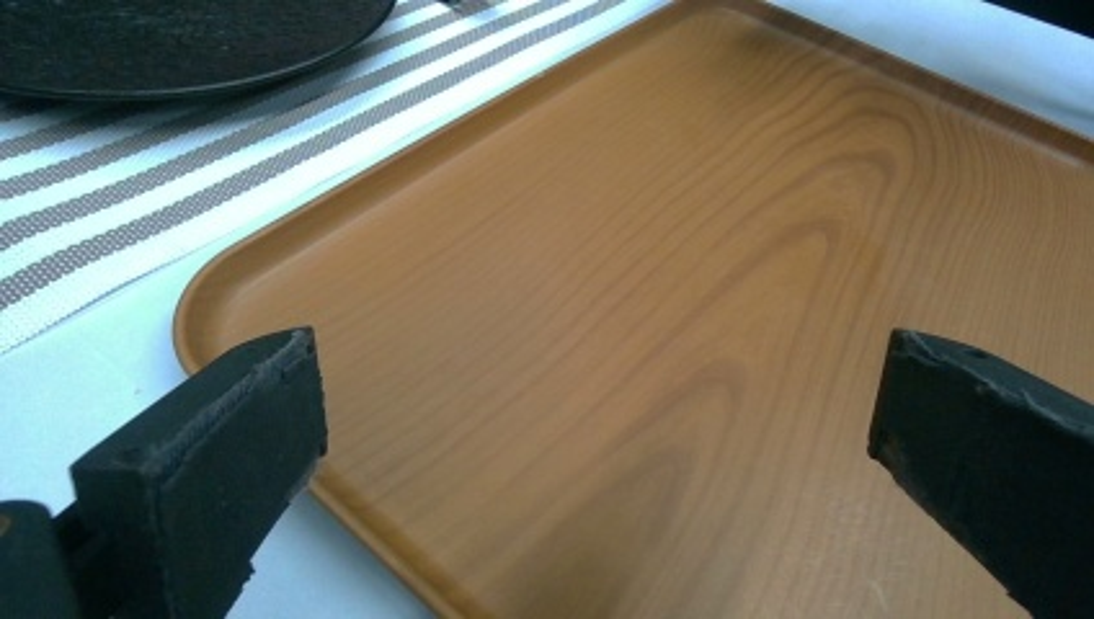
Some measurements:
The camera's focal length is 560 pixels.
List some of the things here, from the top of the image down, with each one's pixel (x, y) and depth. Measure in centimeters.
black pan: [109, 50], 23.6 cm
striped placemat: [96, 197], 19.6 cm
brown wooden tray: [610, 339], 18.5 cm

